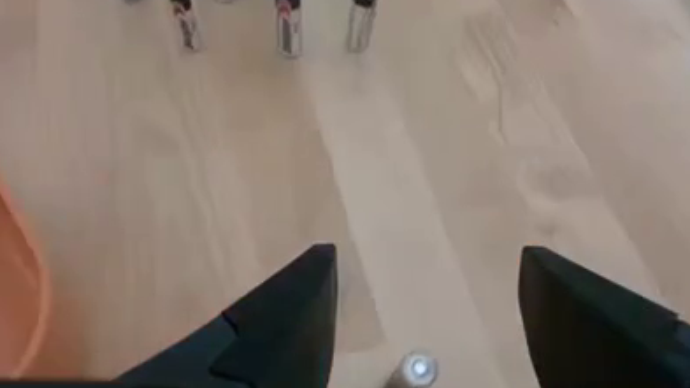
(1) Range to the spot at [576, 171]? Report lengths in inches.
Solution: 12.2 in
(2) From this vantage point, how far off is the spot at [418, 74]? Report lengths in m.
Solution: 0.335 m
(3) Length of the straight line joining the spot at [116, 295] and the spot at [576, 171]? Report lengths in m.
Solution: 0.242 m
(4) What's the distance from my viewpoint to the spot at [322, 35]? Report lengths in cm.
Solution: 34.4 cm
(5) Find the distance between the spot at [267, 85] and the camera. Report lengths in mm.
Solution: 324 mm
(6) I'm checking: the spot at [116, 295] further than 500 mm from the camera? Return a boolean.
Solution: False
